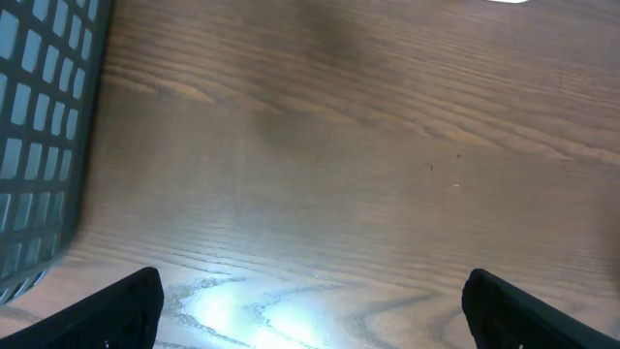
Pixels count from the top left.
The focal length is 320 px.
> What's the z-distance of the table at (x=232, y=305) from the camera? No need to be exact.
Around 13 in
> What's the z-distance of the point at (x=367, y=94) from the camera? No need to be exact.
Around 14 in
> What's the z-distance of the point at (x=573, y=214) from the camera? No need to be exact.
Around 16 in
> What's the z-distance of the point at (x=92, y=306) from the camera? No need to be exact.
Around 3 in
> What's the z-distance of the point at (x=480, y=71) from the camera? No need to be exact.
Around 15 in
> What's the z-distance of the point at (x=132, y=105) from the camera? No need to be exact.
Around 13 in
